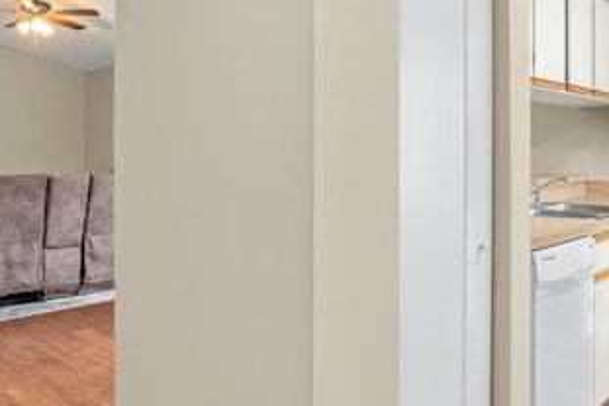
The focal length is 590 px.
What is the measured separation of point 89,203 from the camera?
185 inches

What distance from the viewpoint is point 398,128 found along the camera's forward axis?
134cm

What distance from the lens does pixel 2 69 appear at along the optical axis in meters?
8.04

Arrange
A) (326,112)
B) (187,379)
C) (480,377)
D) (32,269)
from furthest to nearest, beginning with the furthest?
1. (32,269)
2. (480,377)
3. (187,379)
4. (326,112)

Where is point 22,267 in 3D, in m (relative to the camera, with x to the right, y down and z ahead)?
(-2.13, 0.48, 4.35)

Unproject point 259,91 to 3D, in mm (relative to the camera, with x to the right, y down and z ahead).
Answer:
(-95, -232, 1203)

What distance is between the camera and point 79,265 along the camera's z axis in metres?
4.71

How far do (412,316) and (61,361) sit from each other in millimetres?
2510

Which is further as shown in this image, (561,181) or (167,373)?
(561,181)

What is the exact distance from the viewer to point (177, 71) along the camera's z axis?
4.58 ft

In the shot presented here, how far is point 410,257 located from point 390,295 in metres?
0.11

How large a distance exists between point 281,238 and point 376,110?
348 mm

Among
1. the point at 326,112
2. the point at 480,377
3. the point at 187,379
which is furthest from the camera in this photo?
the point at 480,377

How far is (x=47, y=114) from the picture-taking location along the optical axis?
865 cm

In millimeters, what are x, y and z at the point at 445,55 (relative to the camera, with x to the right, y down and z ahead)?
(352, -373, 1494)

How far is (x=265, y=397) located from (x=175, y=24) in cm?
88

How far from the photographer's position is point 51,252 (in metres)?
4.52

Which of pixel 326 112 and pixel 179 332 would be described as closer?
pixel 326 112

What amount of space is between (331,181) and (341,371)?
1.27ft

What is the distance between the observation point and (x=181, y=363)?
4.72ft

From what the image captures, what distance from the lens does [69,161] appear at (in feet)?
29.5

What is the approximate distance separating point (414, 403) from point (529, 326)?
0.72 meters

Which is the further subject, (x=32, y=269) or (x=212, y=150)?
(x=32, y=269)
